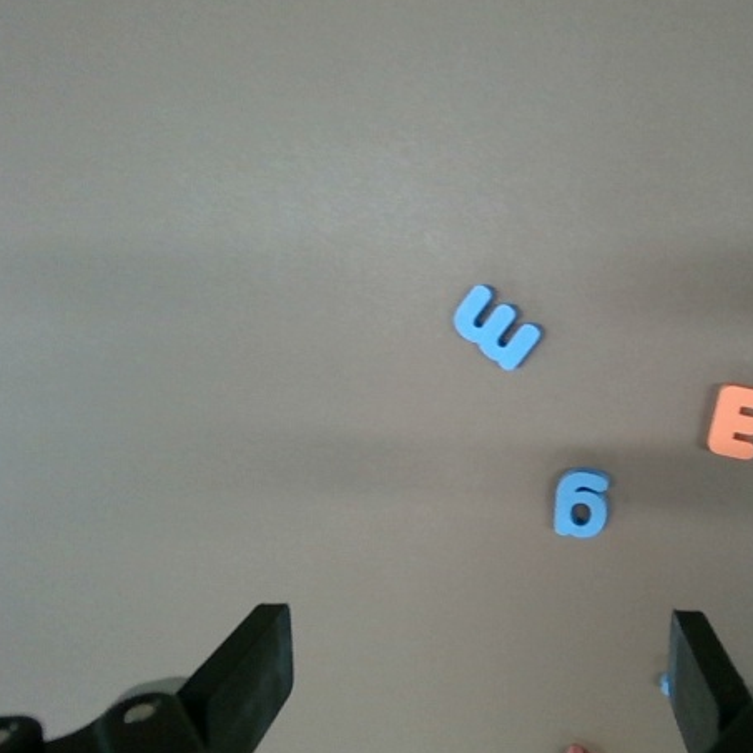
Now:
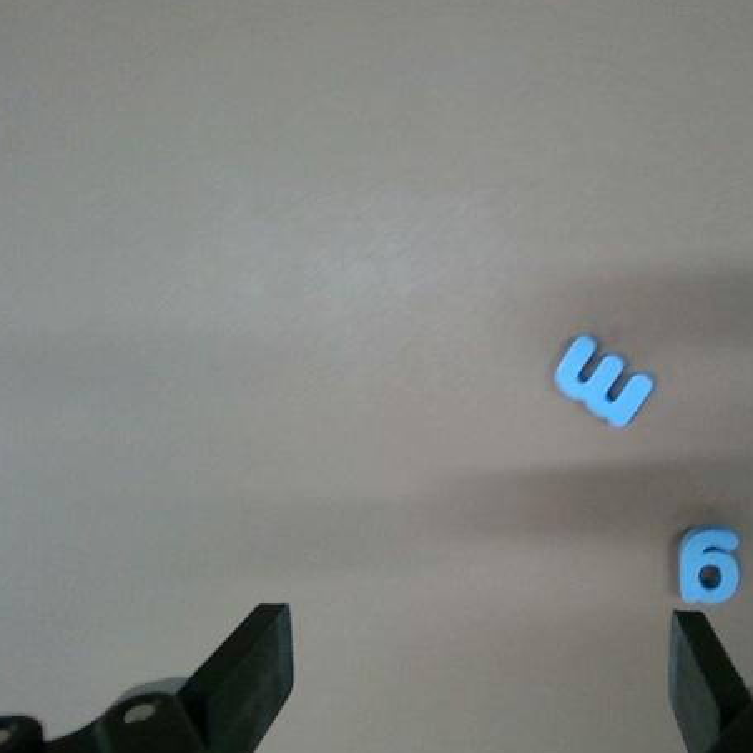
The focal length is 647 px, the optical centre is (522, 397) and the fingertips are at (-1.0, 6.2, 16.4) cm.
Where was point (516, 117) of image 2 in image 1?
[434, 75]
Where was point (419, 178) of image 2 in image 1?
[345, 126]
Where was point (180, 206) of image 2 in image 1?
[133, 134]
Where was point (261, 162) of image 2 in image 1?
[205, 98]
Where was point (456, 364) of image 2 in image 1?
[370, 301]
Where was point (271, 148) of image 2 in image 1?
[214, 87]
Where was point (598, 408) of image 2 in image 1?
[490, 351]
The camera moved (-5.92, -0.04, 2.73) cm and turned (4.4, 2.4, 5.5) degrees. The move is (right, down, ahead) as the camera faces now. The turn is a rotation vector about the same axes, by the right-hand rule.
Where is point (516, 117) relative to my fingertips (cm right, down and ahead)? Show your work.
In image 1: (434, 75)
Lens distortion: small
Corrected for the turn = (434, 75) rotated by (-4.4, -2.4, -5.5) degrees = (382, 143)
Shift in x = 382 - 516 = -134 px
Pixels from centre = 382 - 522 = -140 px
Depth = (focal length × move right - pixels from centre × move ahead) / shift = (647 × (-5.92) - (-140) × 2.73) / (-134) = (-3830.24 - (-382.2)) / (-134) = -3448.04 / (-134) = 25.7 cm
Right of the camera = (x - centre x) × depth / focal length = (516 - 522) × 25.7 / 647 = -0.2 cm
Down from the camera = (y - centre y) × depth / focal length = (117 - 397) × 25.7 / 647 = -11.1 cm
Offset = (right, down, depth) - fingertips = (-0.2, -11.1, 25.7) - (-1.0, 6.2, 16.4) = (0.8, -17.3, 9.3) cm
Between the fingers? no
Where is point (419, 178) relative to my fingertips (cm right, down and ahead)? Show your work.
In image 1: (345, 126)
Lens distortion: small
Corrected for the turn = (345, 126) rotated by (-4.4, -2.4, -5.5) degrees = (298, 199)
Shift in x = 298 - 419 = -121 px
Pixels from centre = 298 - 522 = -224 px
Depth = (focal length × move right - pixels from centre × move ahead) / shift = (647 × (-5.92) - (-224) × 2.73) / (-121) = (-3830.24 - (-611.52)) / (-121) = -3218.72 / (-121) = 26.6 cm
Right of the camera = (x - centre x) × depth / focal length = (419 - 522) × 26.6 / 647 = -4.2 cm
Down from the camera = (y - centre y) × depth / focal length = (178 - 397) × 26.6 / 647 = -9.0 cm
Offset = (right, down, depth) - fingertips = (-4.2, -9.0, 26.6) - (-1.0, 6.2, 16.4) = (-3.2, -15.2, 10.2) cm
Between the fingers? no
